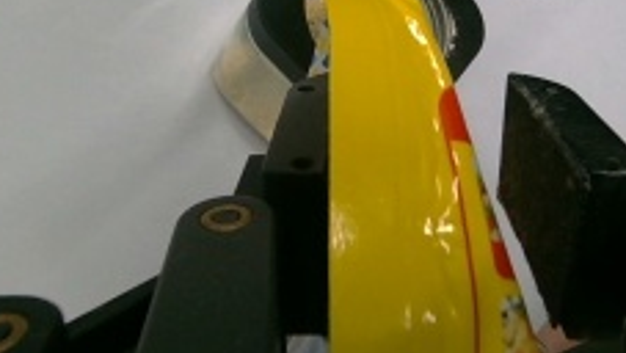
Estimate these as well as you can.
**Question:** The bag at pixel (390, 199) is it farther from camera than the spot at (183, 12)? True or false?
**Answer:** false

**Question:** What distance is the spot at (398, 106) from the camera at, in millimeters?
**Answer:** 83 millimeters

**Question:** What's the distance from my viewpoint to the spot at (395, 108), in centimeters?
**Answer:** 8.3 centimeters

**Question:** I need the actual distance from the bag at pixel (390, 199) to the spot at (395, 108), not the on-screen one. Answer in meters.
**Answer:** 0.014 meters

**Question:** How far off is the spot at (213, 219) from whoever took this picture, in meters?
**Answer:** 0.077 meters

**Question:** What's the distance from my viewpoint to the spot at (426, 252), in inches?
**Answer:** 2.9 inches

